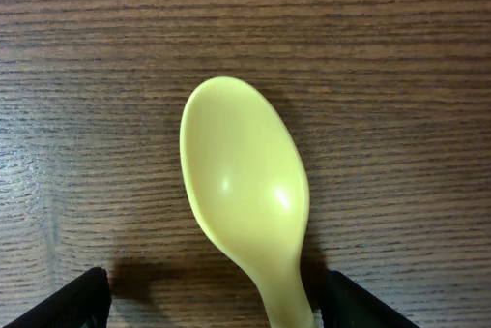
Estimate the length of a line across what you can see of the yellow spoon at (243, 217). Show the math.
Actual size ≈ 3.1 cm
Endpoints: (204, 231), (309, 196)
Apparent size = √((309 - 204)² + (231 - 196)²) = 111 px
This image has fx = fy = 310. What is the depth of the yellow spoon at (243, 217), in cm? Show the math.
Distance from the camera = focal length · actual size / apparent size = 310 · 3.1 / 111 = 8.7 cm
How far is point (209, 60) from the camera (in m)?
0.093
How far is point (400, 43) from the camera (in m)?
0.092
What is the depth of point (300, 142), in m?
0.094
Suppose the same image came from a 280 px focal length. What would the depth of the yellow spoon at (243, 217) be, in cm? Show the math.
Distance from the camera = focal length · actual size / apparent size = 280 · 3.1 / 111 = 7.8 cm
